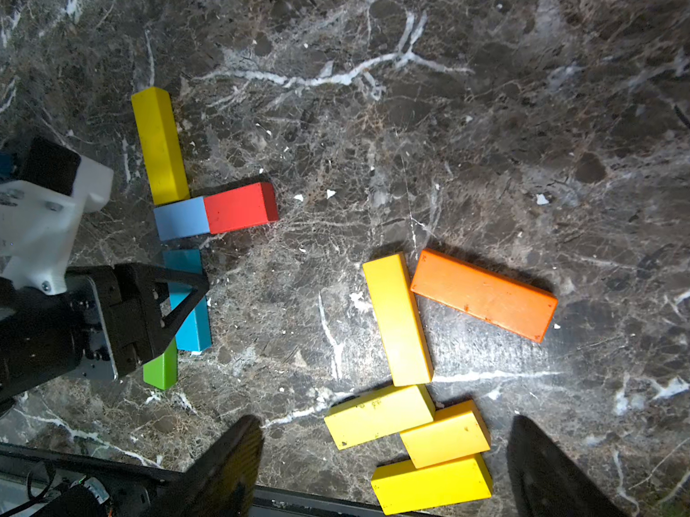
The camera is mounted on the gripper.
Question: Looking at this picture, how long is the long yellow block at pixel (x=387, y=277)?
Answer: around 8.8 centimetres

Question: Does a 6 centimetres opening suffice to grasp the orange block at pixel (x=508, y=303) across its width?
Answer: yes

Question: Would the long yellow block at pixel (x=387, y=277) make it through a 2 centimetres-wide passage?
Answer: no

Question: Camera distance of the orange block at pixel (x=508, y=303)?
Answer: around 19.3 centimetres

Question: In terms of distance to the camera, which is greater: the long blue block at pixel (x=182, y=260) or the long yellow block at pixel (x=387, y=277)?
Answer: the long blue block

